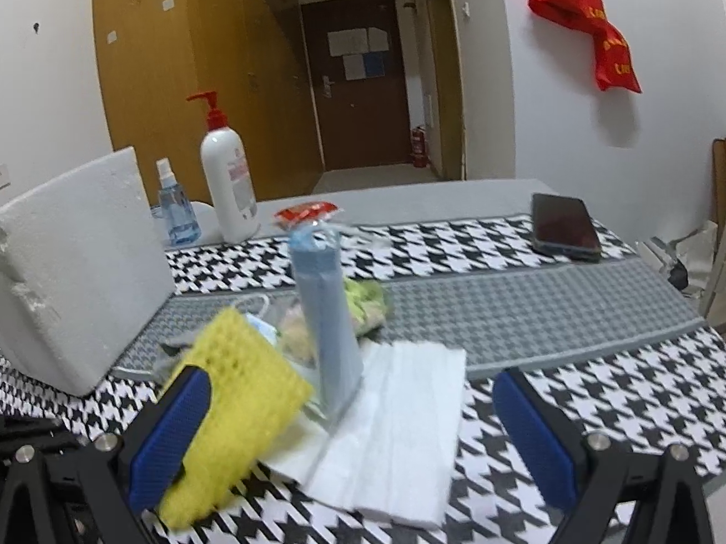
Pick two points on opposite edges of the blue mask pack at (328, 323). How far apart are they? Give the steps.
Physical size ≈ 2.2 cm
Edge pixels: (307, 327), (352, 319)
Apparent size = sqrt((352 - 307)^2 + (327 - 319)^2) = 46 px
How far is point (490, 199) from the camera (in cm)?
44.6
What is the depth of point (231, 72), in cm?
152.4
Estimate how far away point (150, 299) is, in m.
0.293
